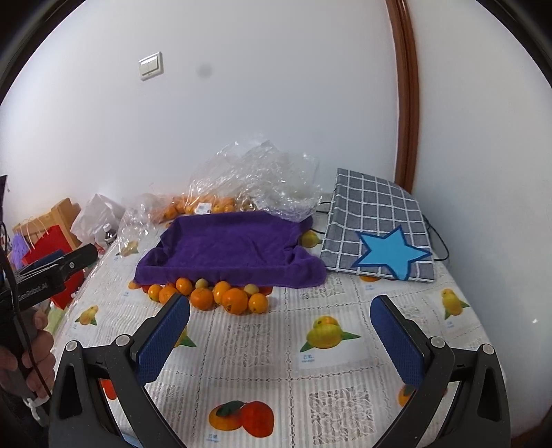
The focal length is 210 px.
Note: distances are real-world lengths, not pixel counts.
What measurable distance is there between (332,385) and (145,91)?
885 mm

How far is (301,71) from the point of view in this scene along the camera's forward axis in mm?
484

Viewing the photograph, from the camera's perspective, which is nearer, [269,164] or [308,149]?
[269,164]

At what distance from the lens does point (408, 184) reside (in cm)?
61.7

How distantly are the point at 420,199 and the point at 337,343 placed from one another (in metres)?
0.552

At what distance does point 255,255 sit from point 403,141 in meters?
0.578

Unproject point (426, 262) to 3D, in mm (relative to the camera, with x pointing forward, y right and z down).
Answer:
(341, 286, 54)

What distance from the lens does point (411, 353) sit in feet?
0.205

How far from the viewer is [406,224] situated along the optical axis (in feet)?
1.431

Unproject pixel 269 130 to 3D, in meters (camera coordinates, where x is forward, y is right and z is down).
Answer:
(0.592, -0.032, -0.317)

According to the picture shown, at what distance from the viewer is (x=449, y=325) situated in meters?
0.246

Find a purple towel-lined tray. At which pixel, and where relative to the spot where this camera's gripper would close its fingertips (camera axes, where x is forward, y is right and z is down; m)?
(234, 244), offset (0.352, -0.104, -0.014)

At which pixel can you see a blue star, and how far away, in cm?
[379,241], 41.7 cm

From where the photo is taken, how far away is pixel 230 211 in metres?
0.593

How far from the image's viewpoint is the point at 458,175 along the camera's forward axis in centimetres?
37.4

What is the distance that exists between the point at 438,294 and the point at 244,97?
2.276 ft

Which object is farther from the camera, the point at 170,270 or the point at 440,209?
the point at 440,209

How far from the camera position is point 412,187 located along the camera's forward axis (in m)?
0.616

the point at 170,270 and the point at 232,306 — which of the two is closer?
the point at 232,306
